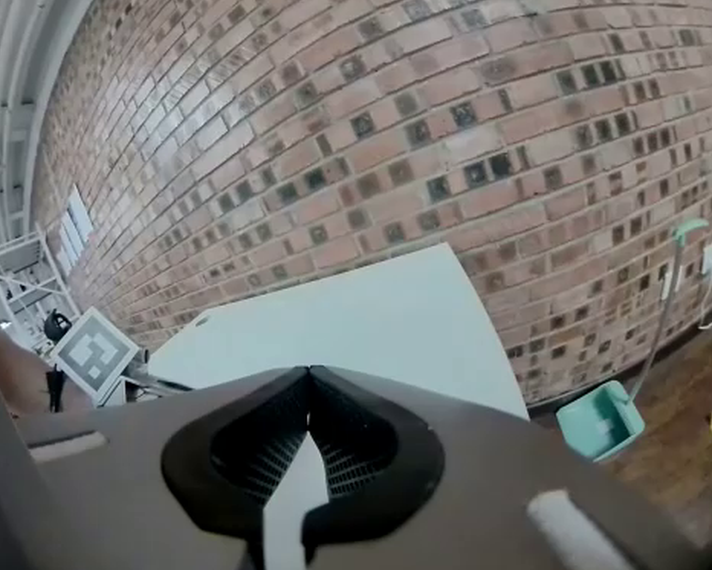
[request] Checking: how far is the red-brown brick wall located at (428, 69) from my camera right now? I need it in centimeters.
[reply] 33.6cm.
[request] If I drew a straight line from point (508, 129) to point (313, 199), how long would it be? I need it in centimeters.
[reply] 44.0cm.
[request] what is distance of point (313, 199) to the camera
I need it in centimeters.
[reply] 49.7cm.
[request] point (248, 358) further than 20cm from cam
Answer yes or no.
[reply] Yes.
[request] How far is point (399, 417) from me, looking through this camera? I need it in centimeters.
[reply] 7.1cm.
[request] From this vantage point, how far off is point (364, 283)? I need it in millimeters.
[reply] 466mm.
